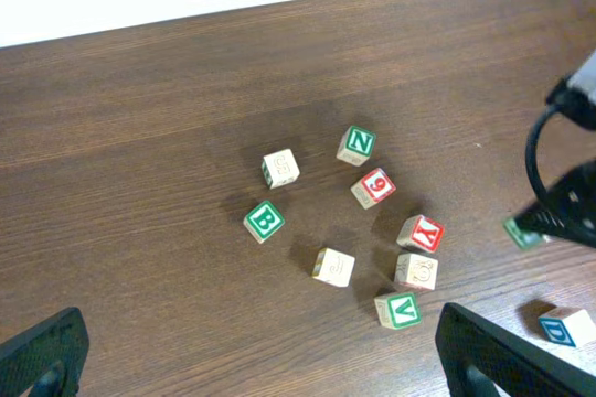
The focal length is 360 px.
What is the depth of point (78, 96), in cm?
40.6
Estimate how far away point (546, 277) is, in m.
0.412
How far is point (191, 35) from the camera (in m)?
0.443
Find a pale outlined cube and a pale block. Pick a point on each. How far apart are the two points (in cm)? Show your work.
Pale outlined cube: at (566, 323), depth ≈ 36.6 cm
Pale block: at (336, 263), depth ≈ 35.9 cm
Difference across the image ≈ 25.0 cm
Depth difference = 36.6 - 35.9 = 0.7 cm
Distance = √(difference across the image² + depth difference²) = √(25.0² + 0.7²) = 25.0 cm
